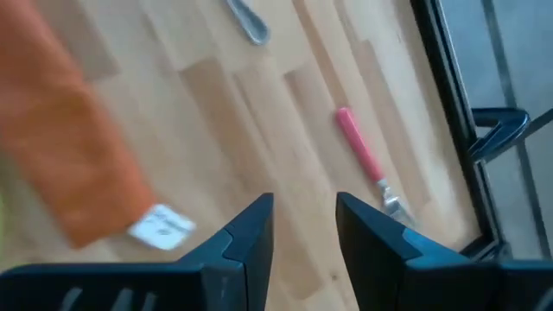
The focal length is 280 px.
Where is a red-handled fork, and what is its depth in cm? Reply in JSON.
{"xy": [363, 155], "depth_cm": 33.8}
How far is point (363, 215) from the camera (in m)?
0.083
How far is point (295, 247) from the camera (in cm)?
32.6
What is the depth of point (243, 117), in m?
0.288
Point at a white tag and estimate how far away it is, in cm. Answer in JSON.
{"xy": [160, 226], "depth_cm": 26.1}
